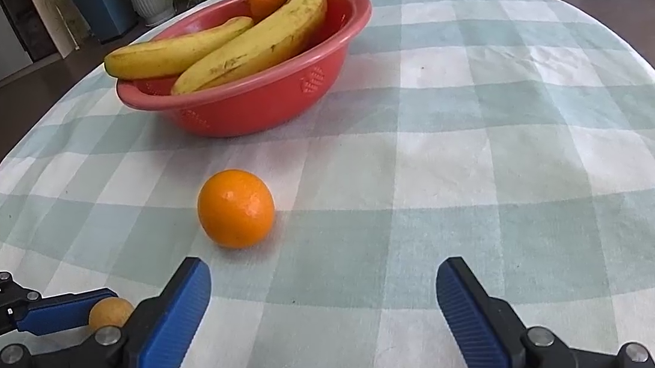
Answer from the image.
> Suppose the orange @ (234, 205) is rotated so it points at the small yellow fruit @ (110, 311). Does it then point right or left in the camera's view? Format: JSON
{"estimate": "left"}
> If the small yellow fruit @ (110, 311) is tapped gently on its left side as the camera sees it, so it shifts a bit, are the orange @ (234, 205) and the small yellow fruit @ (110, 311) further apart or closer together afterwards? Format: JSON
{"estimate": "closer together"}
